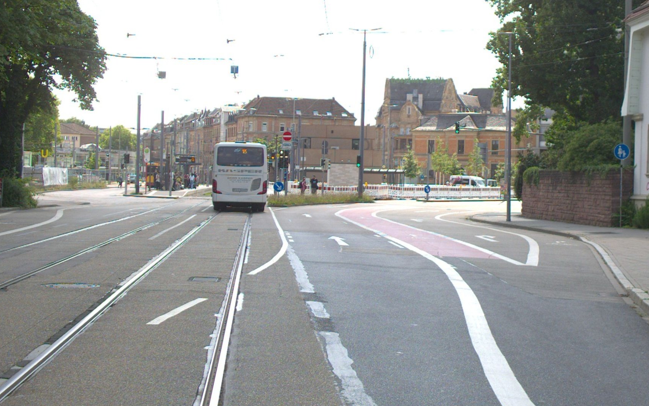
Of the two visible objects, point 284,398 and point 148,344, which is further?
point 148,344

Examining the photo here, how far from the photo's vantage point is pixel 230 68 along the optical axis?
51.0 metres

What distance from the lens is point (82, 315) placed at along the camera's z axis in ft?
46.0

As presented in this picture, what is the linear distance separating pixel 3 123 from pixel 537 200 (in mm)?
26830

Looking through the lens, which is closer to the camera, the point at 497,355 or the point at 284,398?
the point at 284,398

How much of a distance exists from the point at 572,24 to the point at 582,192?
8.58m

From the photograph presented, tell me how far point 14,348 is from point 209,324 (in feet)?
8.48

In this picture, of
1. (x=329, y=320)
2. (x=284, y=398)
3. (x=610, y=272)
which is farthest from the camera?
(x=610, y=272)

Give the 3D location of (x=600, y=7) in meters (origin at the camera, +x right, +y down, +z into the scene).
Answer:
(13.14, -9.21, 61.91)

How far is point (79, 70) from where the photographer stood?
62538mm

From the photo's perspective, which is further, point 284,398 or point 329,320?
point 329,320

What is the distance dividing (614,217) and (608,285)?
29.0 m

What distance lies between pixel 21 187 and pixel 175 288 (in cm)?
4334

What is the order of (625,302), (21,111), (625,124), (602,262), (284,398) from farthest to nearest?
(21,111), (625,124), (602,262), (625,302), (284,398)

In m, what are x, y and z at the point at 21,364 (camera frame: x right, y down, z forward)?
(-2.44, 1.29, 10.53)

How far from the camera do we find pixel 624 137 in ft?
181

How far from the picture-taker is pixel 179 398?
30.1 ft

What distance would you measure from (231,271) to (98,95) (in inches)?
1639

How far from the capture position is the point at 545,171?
2547 inches

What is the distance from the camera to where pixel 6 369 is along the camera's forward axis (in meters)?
10.2

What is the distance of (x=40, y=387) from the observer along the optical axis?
944cm

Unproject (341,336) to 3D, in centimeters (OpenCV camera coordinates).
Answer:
(17, 133, 1307)

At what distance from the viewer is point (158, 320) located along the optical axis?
1365cm
